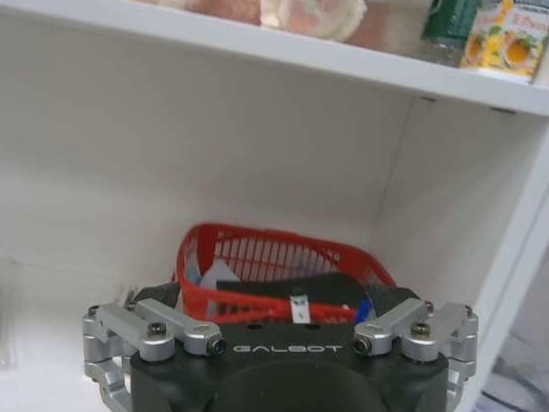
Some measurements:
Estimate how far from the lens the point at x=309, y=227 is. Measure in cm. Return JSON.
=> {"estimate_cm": 55.7}
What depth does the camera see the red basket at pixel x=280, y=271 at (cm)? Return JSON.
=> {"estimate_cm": 55.7}
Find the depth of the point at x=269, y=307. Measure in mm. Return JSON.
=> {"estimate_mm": 375}
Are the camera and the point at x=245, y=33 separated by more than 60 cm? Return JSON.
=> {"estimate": false}
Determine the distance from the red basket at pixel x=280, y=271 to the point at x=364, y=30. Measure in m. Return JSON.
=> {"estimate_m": 0.324}
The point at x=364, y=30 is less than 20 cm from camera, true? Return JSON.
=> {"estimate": false}
